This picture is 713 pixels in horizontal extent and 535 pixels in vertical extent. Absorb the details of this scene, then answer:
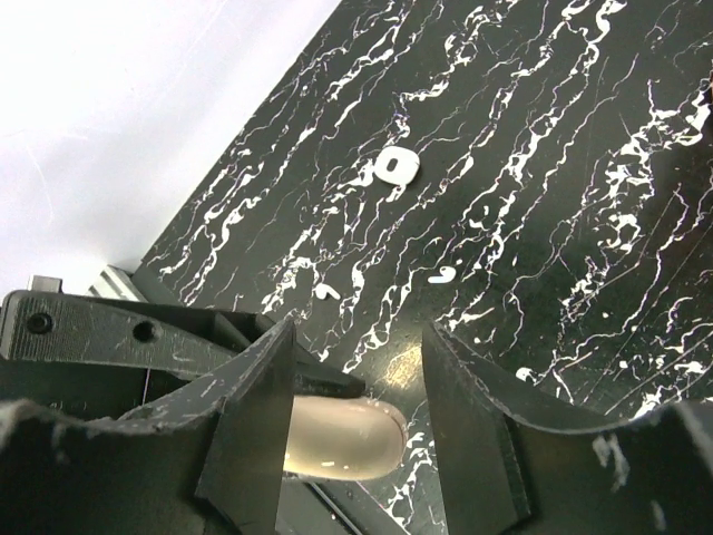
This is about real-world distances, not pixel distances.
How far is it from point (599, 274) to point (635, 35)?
295 mm

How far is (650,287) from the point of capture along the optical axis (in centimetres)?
41.8

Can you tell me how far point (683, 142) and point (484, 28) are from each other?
286 millimetres

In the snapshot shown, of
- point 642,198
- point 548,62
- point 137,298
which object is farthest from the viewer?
point 137,298

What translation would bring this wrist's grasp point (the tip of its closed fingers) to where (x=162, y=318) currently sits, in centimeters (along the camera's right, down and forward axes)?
(-8.1, 0.0, 3.1)

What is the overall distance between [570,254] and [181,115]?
561mm

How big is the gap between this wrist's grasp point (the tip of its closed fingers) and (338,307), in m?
0.380

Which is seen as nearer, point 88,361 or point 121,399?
point 88,361

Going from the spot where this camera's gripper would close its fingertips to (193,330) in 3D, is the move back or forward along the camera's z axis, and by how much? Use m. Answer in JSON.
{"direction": "forward", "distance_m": 0.041}

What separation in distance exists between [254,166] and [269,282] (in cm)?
18.7

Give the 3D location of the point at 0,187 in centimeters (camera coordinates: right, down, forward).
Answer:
(-43.7, -10.2, 52.3)

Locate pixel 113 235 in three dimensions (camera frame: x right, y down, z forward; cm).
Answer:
(-37.9, -5.6, 66.3)

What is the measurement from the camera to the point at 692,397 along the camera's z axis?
381 mm

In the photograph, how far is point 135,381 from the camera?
6.88 inches

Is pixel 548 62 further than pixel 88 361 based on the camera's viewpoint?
Yes

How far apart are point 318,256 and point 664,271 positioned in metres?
0.376

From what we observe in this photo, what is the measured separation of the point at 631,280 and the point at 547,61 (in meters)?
0.287

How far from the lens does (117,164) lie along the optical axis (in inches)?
23.99

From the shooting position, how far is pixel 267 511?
0.107 m

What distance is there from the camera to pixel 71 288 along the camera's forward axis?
26.01 inches

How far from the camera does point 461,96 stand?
0.557m

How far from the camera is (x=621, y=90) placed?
487 mm

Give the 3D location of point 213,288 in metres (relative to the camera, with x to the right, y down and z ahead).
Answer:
(-0.204, 0.022, 0.602)

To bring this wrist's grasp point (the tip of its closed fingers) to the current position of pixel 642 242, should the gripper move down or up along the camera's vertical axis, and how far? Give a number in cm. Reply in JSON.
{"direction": "up", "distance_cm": 4.9}

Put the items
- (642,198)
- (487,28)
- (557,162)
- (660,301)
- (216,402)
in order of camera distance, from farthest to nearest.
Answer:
1. (487,28)
2. (557,162)
3. (642,198)
4. (660,301)
5. (216,402)

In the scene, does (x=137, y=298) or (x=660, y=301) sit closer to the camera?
(x=660, y=301)

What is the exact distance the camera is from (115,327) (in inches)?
6.08
